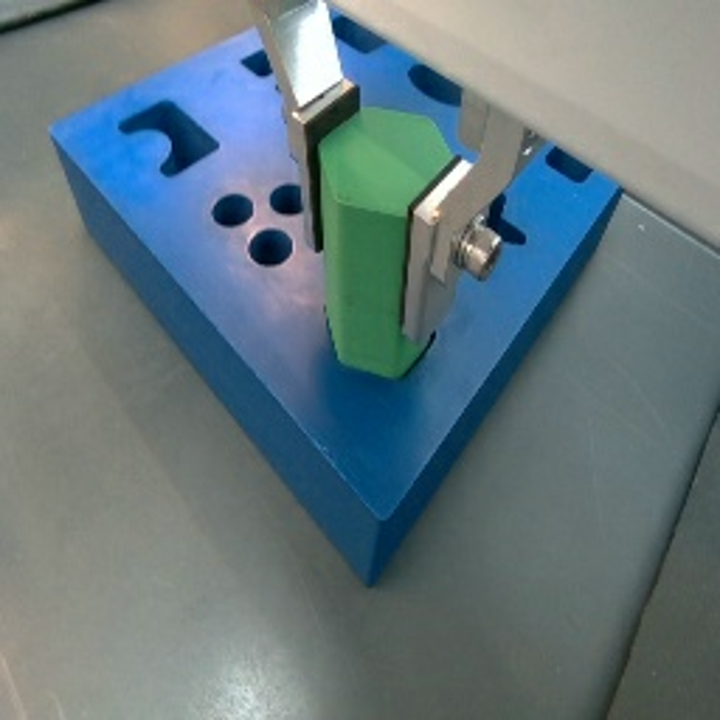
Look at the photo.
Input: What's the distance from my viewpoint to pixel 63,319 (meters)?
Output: 0.230m
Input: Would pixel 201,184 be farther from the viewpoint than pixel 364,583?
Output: Yes
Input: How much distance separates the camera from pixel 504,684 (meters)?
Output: 0.160m
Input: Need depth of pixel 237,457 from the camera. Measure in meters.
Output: 0.198m
